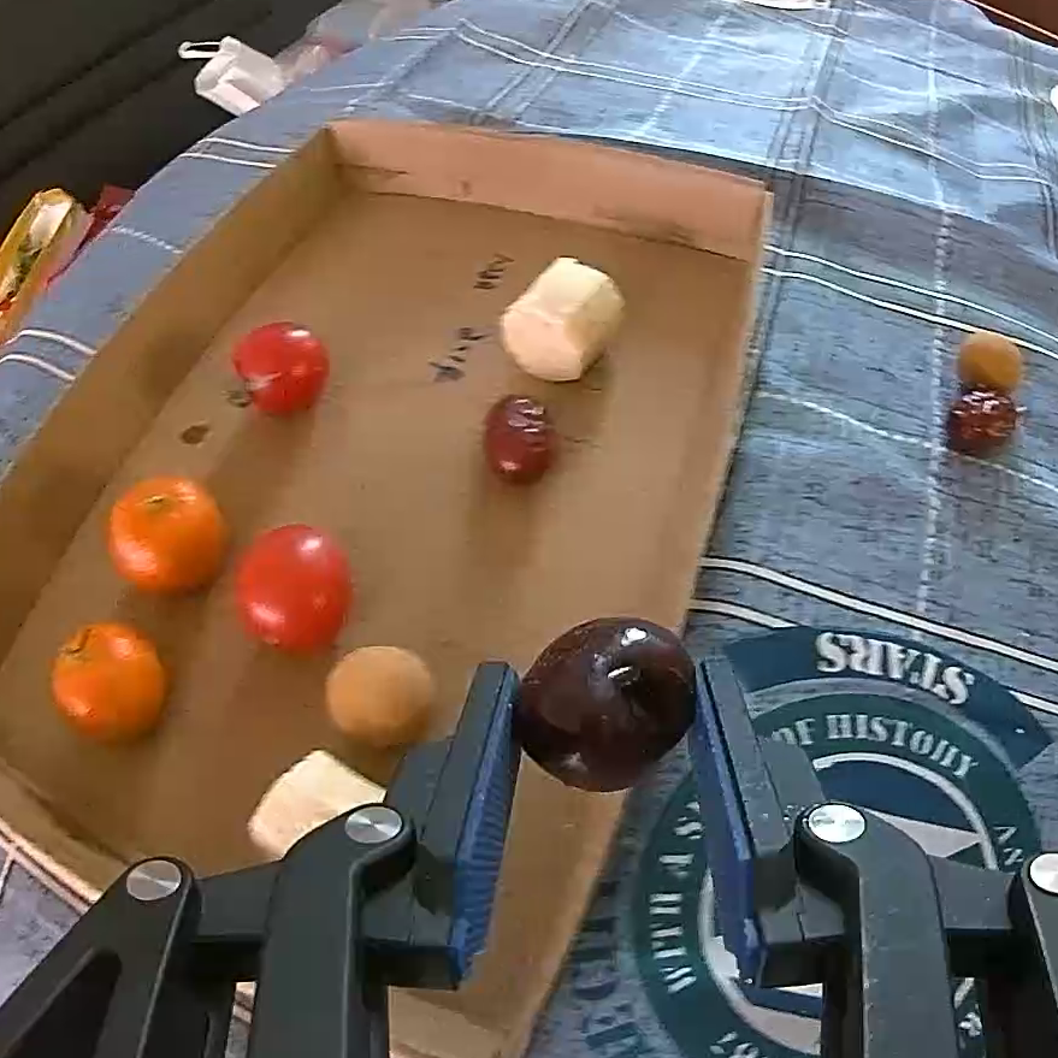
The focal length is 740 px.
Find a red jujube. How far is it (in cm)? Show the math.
Position in the image: (519, 438)
Edges: (520, 396), (520, 485)
Apparent span = 485 - 396 = 89 px
Physical span ≈ 2.8 cm
Depth = focal length · physical span / apparent span = 740 · 2.8 / 89 = 23.3 cm
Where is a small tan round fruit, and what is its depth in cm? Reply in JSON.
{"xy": [988, 360], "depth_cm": 24.8}
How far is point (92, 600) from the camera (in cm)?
19.9
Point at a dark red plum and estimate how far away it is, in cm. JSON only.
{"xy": [606, 703], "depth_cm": 10.5}
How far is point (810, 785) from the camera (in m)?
0.087
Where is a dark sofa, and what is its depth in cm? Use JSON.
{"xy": [98, 5], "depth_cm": 70.5}
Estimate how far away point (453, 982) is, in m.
0.067
